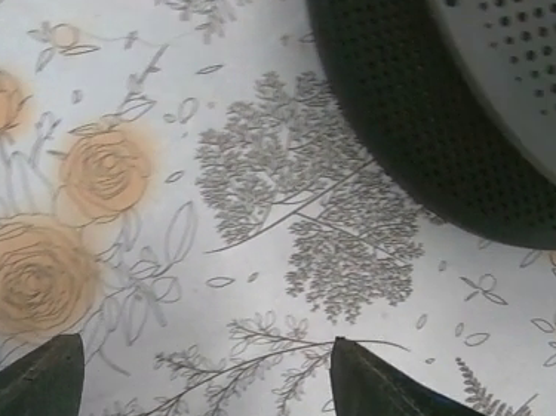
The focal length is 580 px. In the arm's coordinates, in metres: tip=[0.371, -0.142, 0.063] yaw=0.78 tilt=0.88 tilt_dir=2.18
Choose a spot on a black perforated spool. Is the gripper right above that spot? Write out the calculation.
Black perforated spool: at (512, 61)
Going straight down, the gripper lands at: (182, 333)
Offset right in the image ≈ 0.070 m
Offset up in the image ≈ 0.070 m
Image right, in the arm's axes = (cos(yaw), sin(yaw)) = (cos(0.78), sin(0.78)) = (0.711, 0.703)
Image up, in the arm's axes = (-sin(yaw), cos(yaw)) = (-0.703, 0.711)
Move = offset right × image right + offset up × image up = 0.070 × (0.711, 0.703) + 0.070 × (-0.703, 0.711) = (0.001, 0.099) m
New position = tip + move = (0.371, -0.142) + (0.001, 0.099) = (0.372, -0.043) m
Distance to move = √(0.001² + 0.099²) = 0.099 m
Lined up (within 0.02 m)? 0.099 ≥ 0.02, so no
